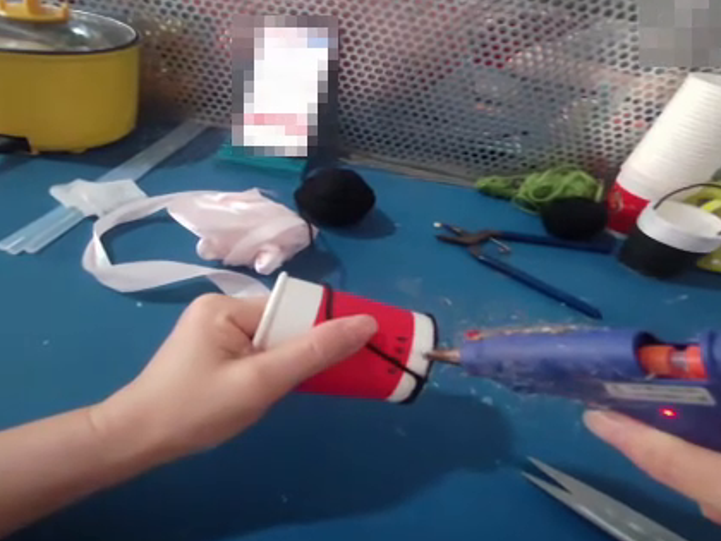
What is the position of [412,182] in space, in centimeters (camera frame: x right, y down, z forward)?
(5.4, -12.6, 57.3)

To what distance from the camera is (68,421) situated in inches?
8.27

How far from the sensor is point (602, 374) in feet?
0.57

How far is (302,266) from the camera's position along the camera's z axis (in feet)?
1.39

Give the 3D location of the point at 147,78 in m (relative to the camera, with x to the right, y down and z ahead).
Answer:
(-0.240, -0.286, 0.586)

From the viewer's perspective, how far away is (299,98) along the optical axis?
0.50 metres

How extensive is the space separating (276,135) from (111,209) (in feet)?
0.61

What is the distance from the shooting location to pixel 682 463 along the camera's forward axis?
172mm

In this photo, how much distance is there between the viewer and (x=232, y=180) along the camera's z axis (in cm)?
52.7

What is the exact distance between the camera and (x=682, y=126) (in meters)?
0.45

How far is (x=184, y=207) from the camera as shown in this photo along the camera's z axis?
1.202 ft

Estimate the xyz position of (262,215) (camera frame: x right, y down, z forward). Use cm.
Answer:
(-6.9, -5.3, 37.9)

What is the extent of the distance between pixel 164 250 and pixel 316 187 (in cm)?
13.6

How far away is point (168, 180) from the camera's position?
496 mm

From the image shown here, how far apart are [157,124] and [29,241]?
27.5cm

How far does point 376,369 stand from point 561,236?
0.35 meters
